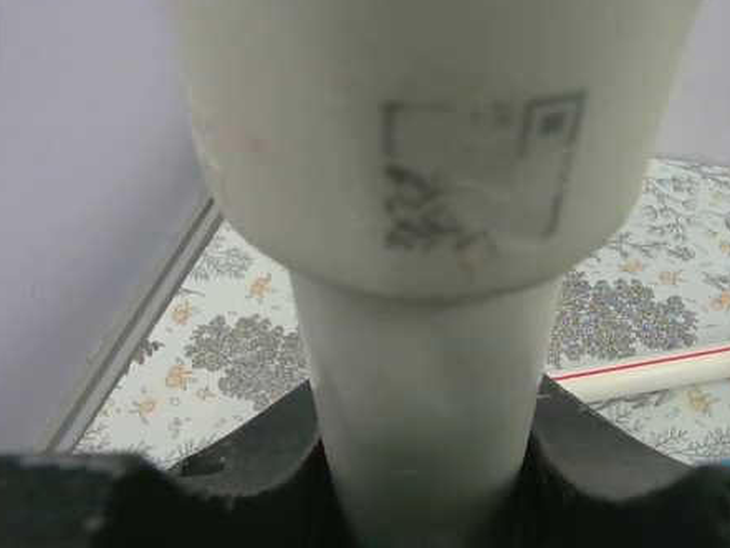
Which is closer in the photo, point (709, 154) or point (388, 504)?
point (388, 504)

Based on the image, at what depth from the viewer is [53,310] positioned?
506 mm

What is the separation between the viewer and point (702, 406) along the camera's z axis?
1.360ft

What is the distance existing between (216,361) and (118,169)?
19.1 centimetres

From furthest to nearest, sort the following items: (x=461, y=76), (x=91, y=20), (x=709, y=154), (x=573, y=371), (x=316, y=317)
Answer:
(x=709, y=154) → (x=91, y=20) → (x=573, y=371) → (x=316, y=317) → (x=461, y=76)

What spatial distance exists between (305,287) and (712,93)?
599mm

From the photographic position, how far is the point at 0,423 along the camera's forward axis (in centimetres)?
47.0

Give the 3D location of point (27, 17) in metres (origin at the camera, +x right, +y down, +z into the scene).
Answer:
(-0.217, -0.166, 0.440)

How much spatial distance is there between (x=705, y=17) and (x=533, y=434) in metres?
0.55

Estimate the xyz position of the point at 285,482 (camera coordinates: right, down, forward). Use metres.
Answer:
(-0.008, 0.022, 0.069)

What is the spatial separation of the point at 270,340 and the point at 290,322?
2.2cm

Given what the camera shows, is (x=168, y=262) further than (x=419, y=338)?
Yes

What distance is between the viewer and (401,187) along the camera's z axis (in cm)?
5.1

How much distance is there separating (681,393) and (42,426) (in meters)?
0.46

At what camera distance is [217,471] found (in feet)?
0.25

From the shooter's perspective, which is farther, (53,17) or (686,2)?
(53,17)

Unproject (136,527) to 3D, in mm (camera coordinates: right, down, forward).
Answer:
(-12, 14, 37)

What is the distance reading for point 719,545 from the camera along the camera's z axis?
32mm

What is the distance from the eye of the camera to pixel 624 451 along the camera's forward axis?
7.7 cm

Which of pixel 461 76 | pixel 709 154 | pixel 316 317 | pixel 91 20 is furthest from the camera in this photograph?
pixel 709 154

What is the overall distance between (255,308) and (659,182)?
0.38m

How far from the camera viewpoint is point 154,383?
472 millimetres

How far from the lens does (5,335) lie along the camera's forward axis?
1.527 feet
